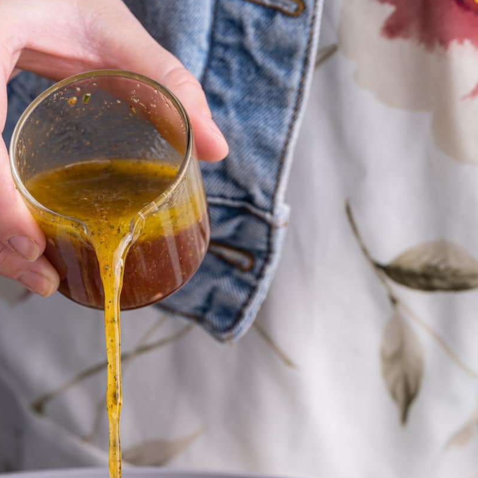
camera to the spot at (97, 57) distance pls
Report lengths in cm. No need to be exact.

59cm

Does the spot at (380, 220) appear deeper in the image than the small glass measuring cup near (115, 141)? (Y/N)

Y

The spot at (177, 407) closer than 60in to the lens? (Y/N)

Y

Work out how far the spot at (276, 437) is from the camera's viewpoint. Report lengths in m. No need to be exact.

0.77m

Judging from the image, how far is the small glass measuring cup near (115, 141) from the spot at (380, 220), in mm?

180mm

